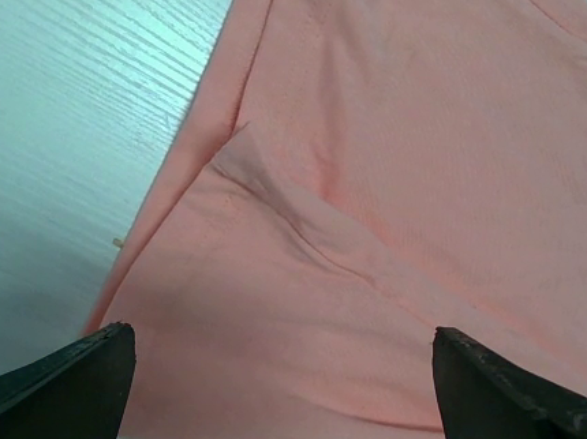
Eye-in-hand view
Is the fabric near (423, 143) beyond where the jaws end up after a 260 mm advance along their pointing direction?
=> No
Left/right offset of the fabric near (423, 143) with respect to the end effector (millimetres)?
=> Right: 67 mm
